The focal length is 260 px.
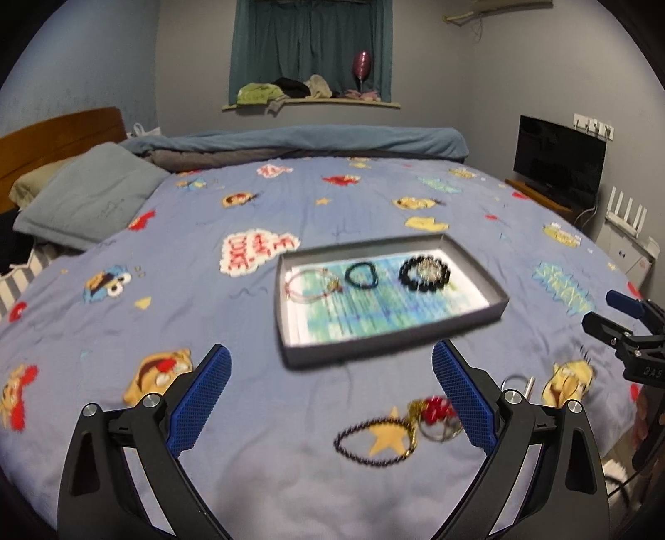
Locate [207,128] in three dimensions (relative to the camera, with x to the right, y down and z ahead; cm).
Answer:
(-112.7, -131.9, 183.3)

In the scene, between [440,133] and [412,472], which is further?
[440,133]

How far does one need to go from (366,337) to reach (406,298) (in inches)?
4.84

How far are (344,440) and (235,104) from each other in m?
2.422

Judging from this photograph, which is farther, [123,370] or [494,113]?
[494,113]

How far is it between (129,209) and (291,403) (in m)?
0.772

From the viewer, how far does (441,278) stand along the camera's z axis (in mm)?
368

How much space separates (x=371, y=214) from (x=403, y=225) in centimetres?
8.4

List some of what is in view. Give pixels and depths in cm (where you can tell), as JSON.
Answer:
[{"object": "bed", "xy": [125, 332], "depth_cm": 27.8}, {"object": "loose beaded necklace", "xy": [376, 442]}, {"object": "pink bracelet", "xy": [309, 285]}, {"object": "grey tray", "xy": [290, 356], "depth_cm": 25.4}]

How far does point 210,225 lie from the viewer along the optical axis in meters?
0.549

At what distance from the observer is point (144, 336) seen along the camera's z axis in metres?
0.279

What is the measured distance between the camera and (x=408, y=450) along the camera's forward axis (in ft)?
0.609

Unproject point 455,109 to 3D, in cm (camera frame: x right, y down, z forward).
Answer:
(128.1, -172.3, 203.1)

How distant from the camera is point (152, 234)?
498 millimetres

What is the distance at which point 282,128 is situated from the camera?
1.092 m

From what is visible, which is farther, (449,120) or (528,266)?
(449,120)

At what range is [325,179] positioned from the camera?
0.829m

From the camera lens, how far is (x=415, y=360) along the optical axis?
0.263 meters
